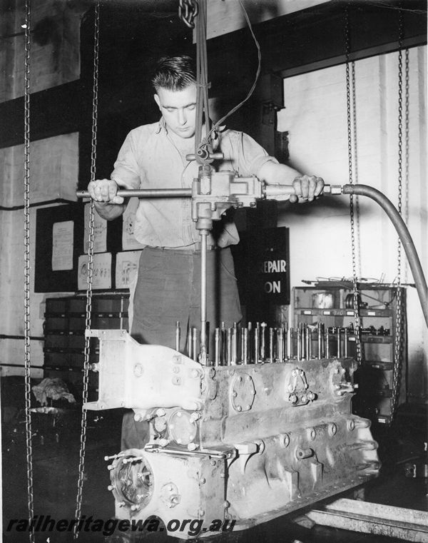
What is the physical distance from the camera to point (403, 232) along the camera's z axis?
84.4 inches

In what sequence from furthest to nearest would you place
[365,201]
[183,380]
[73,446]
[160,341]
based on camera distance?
1. [365,201]
2. [73,446]
3. [160,341]
4. [183,380]

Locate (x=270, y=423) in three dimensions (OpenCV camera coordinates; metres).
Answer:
(0.22, 0.60, 2.13)

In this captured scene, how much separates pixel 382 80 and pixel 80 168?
14.6 feet

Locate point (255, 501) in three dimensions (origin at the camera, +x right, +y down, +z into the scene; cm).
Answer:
(15, 82, 193)

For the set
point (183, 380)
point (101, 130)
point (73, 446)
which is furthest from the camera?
point (101, 130)

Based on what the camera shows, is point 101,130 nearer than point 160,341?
No

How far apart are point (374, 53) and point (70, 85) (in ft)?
11.4

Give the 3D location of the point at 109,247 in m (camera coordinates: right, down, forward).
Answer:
(-1.47, -0.33, 7.62)

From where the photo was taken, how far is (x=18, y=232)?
8.70m

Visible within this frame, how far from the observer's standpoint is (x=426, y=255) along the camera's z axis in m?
5.34

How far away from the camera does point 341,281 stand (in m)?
5.48

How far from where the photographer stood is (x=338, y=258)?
625 cm

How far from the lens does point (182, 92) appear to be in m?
2.30

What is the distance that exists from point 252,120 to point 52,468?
4309 millimetres

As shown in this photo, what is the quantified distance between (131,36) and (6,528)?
5882mm

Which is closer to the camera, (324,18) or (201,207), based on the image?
(201,207)

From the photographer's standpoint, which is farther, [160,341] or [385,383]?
[385,383]

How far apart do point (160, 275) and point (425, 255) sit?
371 cm

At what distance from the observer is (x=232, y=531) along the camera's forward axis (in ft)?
5.90

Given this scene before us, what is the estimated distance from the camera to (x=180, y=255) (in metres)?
2.54

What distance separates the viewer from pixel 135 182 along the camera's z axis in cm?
247

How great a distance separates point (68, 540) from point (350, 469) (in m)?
1.34
